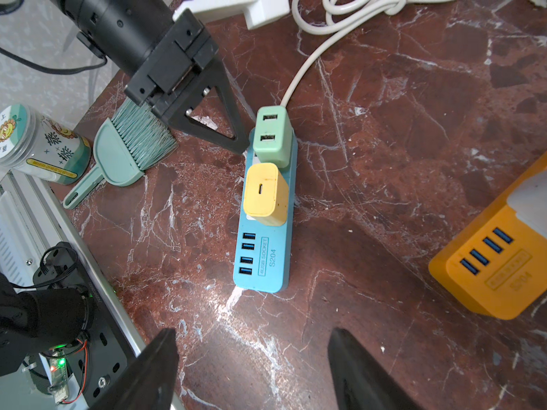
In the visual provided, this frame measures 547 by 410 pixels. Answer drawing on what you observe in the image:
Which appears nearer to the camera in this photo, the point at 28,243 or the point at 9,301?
the point at 9,301

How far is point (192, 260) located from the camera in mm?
264

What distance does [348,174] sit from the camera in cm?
24.9

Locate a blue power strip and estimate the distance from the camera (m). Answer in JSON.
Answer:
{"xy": [264, 255], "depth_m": 0.217}

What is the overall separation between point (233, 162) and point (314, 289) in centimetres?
16.4

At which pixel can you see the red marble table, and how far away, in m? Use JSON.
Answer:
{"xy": [394, 142], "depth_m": 0.247}

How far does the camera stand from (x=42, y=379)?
261 mm

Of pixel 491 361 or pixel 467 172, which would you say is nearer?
pixel 491 361

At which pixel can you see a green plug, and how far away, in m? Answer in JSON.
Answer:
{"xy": [271, 138], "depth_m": 0.193}

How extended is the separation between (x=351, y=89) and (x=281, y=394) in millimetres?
302

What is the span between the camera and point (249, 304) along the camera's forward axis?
240 millimetres

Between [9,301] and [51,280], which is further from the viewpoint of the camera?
[51,280]

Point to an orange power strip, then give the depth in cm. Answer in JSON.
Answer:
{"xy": [500, 270], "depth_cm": 17.9}

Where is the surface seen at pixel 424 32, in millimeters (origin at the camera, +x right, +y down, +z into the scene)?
(162, -174, 267)

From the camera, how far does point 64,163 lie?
31.0cm

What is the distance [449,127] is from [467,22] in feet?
0.371

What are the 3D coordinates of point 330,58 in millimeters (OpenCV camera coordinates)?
(67, -165, 287)

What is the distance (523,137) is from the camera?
0.735 feet

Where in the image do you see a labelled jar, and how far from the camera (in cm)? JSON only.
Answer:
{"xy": [35, 142], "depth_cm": 27.3}

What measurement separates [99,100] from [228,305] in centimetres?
38.5

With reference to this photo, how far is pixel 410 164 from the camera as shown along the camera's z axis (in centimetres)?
23.9

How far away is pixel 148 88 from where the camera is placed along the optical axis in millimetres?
145

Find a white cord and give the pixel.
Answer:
[301,71]
